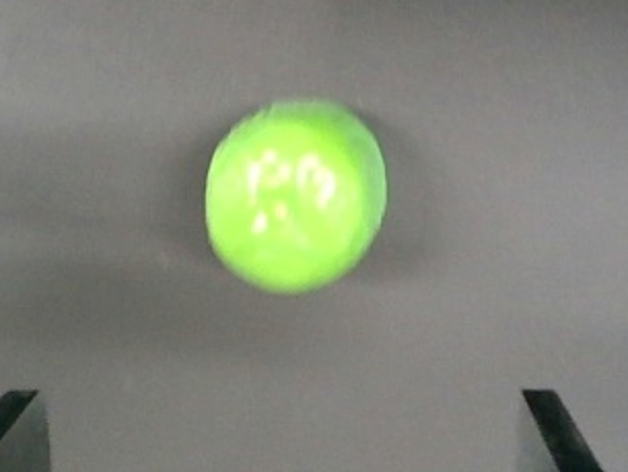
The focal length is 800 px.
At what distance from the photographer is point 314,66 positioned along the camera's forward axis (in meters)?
0.351

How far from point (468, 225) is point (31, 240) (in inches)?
7.95

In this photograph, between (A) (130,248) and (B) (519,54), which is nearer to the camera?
(B) (519,54)

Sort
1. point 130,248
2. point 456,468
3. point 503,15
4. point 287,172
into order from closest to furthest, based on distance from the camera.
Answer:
point 287,172 < point 503,15 < point 130,248 < point 456,468

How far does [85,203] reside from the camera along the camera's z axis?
1.208 feet

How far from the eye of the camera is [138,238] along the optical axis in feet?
1.220

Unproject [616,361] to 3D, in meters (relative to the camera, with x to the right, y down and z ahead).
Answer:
(0.142, 0.058, 0.382)

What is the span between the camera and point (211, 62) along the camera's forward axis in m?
0.351

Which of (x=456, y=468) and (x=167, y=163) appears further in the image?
(x=456, y=468)

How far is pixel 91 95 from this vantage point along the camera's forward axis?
1.167 ft

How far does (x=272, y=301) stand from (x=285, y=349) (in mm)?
24

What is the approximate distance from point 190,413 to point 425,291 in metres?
0.126

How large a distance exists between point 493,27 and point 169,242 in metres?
0.176

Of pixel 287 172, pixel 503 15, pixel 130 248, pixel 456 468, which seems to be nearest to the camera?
pixel 287 172

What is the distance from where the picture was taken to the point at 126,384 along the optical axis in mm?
390

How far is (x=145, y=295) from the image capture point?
1.243 ft

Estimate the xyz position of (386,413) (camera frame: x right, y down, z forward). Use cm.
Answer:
(3.4, 8.3, 39.1)

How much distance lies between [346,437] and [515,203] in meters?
0.138

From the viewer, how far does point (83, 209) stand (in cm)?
36.9

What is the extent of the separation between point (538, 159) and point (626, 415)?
0.431ft

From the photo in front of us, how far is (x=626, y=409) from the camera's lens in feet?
1.274

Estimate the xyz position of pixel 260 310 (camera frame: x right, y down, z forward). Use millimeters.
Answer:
(-25, 34, 380)

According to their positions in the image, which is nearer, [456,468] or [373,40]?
[373,40]
